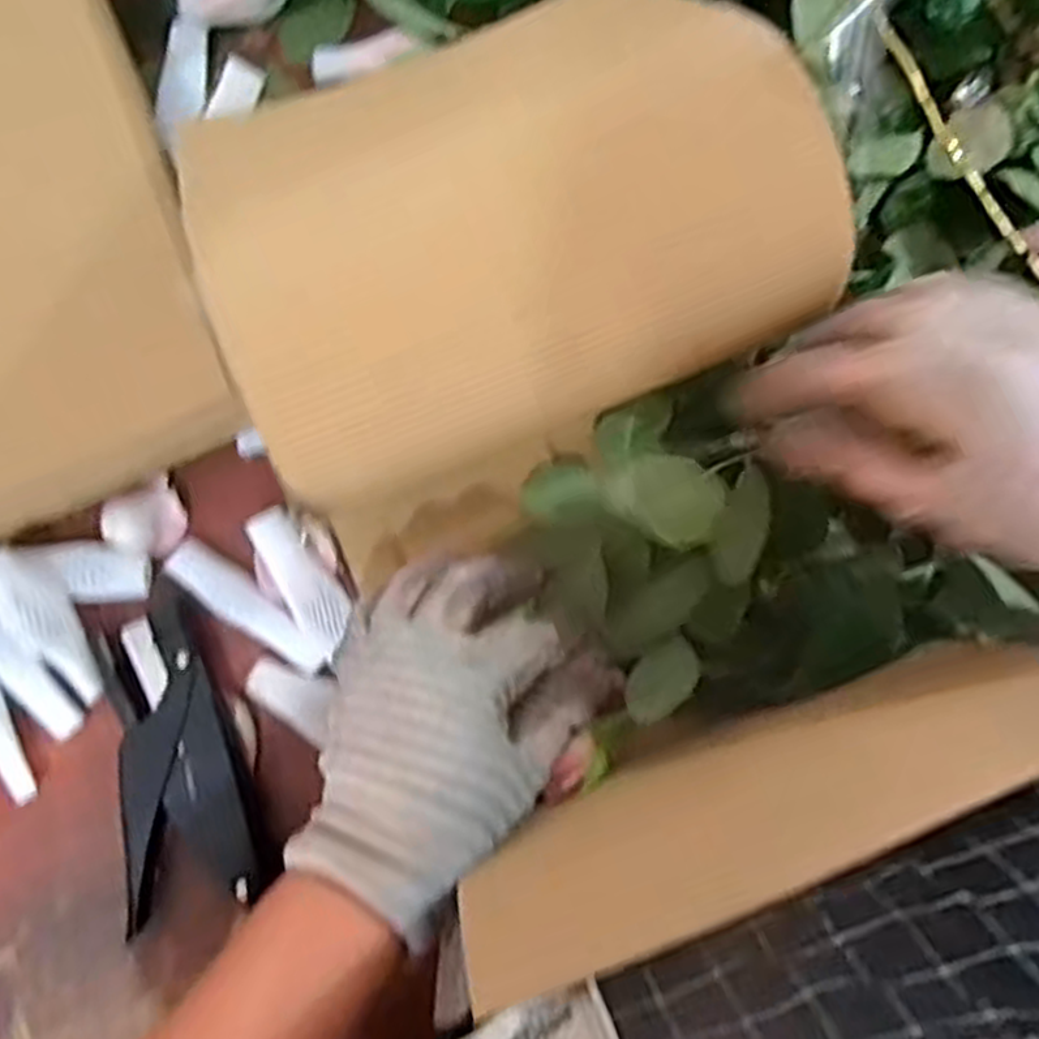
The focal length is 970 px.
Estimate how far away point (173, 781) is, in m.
0.457
